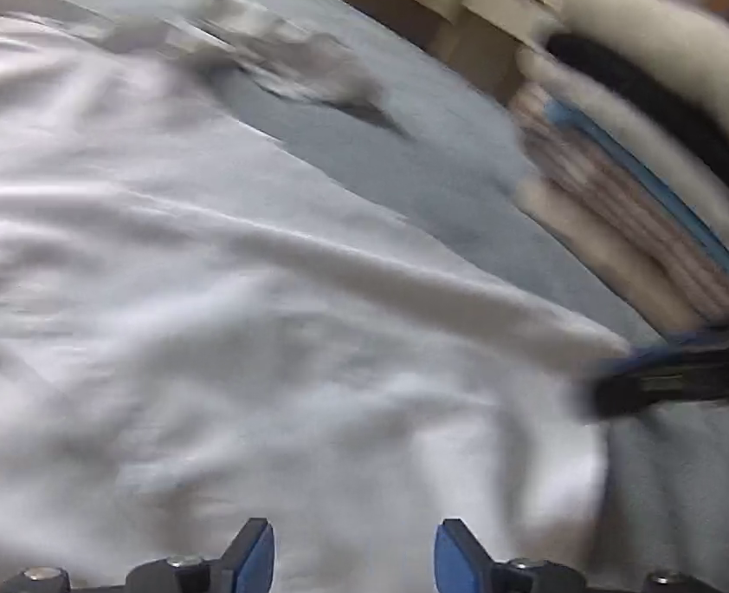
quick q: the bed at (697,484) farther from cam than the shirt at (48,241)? yes
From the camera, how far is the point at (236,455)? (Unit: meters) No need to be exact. 0.21 m
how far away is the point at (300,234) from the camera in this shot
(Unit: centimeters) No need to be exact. 32 cm
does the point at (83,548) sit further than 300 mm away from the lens no
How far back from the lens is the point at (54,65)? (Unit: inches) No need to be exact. 15 in
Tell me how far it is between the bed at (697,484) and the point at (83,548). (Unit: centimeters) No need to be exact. 32 cm
